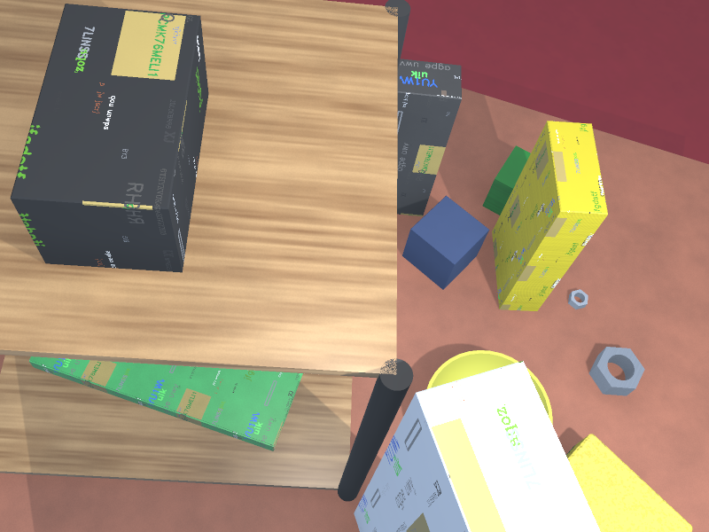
Q1. Need to know the nearer one: the box at <115, 140> or the spot at pixel <335, 474>.
(A) the box at <115, 140>
(B) the spot at pixel <335, 474>
A1. A

Q2. How far from the camera would you say the spot at pixel <685, 209> is?
(A) 159.6 cm
(B) 80.5 cm
(C) 316.4 cm
A2. B

Q3. For this image, determine the depth of the block at <444, 242>.
(A) 247.0 cm
(B) 69.5 cm
(C) 131.1 cm
A3. B

Q4. Give me the range from the camera to the nut at <625, 363>.
(A) 70.3 cm
(B) 237.1 cm
(C) 129.1 cm
A4. A

Q5. From the camera's viewpoint, is the spot at pixel <585, 417> closer in than the spot at pixel <153, 1>?
(A) Yes
(B) No
A5. B

